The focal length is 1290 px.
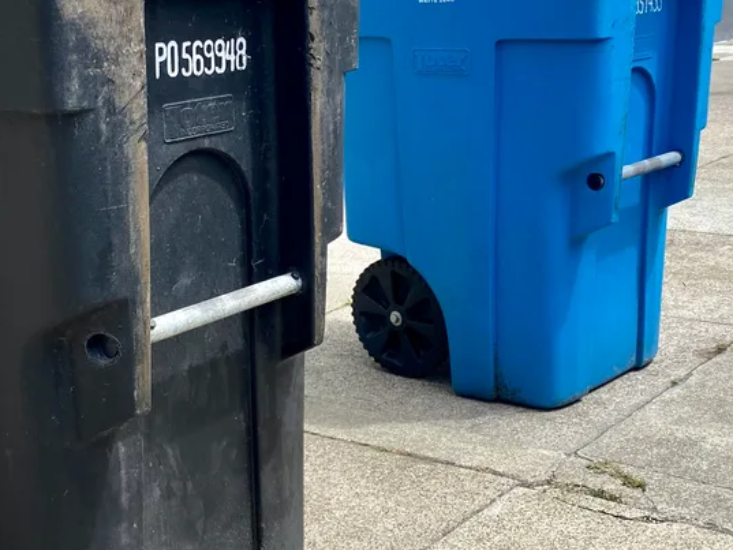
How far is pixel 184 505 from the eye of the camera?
2548 millimetres

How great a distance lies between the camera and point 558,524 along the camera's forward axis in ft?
10.6

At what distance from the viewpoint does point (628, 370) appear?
14.4 ft

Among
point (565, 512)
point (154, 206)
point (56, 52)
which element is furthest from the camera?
point (565, 512)

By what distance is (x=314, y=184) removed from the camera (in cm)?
252

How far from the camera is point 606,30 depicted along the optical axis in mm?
3649

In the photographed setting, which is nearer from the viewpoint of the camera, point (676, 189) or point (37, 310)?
point (37, 310)

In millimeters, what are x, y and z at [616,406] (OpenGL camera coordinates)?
(762, -400, -4065)

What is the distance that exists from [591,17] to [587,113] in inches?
10.9

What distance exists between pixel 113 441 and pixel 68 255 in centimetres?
41

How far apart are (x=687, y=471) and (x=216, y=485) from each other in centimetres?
148

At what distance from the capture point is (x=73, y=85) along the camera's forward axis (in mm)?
1981

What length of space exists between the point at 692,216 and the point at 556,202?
10.5ft

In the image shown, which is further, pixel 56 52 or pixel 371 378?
pixel 371 378

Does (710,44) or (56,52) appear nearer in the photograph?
(56,52)

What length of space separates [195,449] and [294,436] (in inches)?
11.2

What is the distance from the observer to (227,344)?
2.57 meters

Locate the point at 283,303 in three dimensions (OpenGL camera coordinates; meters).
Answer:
(-0.17, -0.06, -2.60)

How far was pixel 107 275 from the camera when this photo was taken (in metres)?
2.10

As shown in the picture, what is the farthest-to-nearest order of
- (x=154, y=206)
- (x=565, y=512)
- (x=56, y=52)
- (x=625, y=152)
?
(x=625, y=152), (x=565, y=512), (x=154, y=206), (x=56, y=52)

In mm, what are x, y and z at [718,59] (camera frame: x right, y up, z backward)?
(4082, 2518, -15321)

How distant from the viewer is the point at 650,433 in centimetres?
382

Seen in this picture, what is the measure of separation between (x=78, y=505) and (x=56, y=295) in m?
0.42
